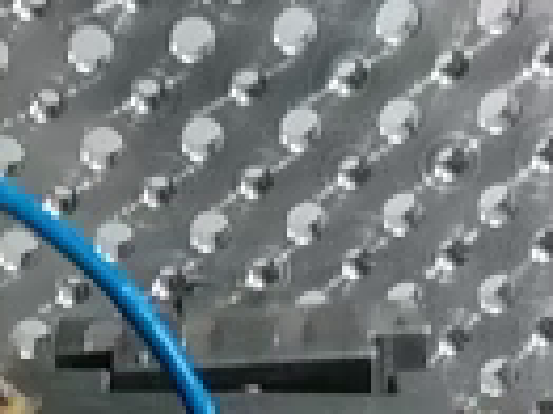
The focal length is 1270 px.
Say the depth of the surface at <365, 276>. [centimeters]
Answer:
27 centimeters
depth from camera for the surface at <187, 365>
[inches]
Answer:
5 inches
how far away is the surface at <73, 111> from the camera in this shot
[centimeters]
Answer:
25 centimeters
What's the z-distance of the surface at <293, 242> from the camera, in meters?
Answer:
0.26 meters
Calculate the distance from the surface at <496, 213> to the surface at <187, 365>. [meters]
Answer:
0.15 meters
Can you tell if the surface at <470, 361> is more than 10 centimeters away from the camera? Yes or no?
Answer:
yes
